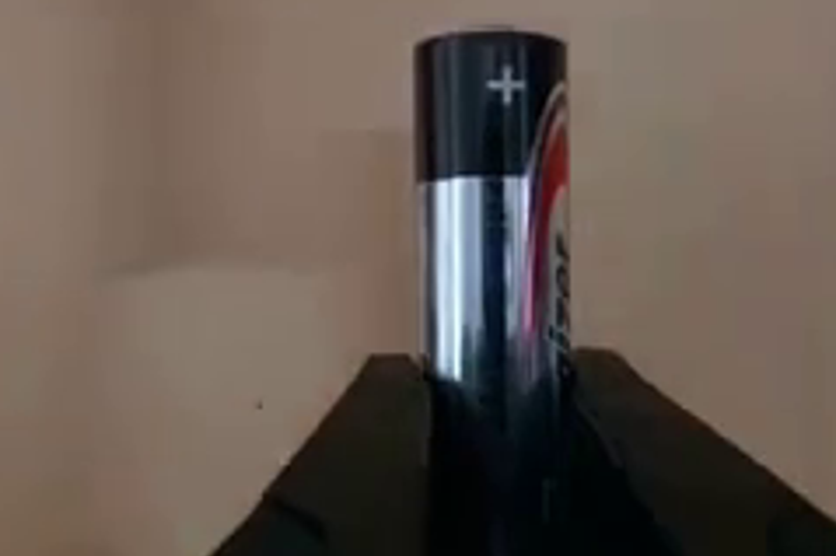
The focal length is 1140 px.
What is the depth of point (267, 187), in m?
0.20
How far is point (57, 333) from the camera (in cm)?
20.5
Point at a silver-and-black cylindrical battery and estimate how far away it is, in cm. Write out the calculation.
Location: (494, 71)
Opposite edges: (423, 310), (566, 308)
Size in the image = sqrt((566 - 423)**2 + (310 - 308)**2) = 143 px
Actual size ~ 1.2 cm
Distance = focal length * actual size / size in the image = 1140 * 1.2 / 143 = 9.6 cm
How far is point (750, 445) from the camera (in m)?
0.17
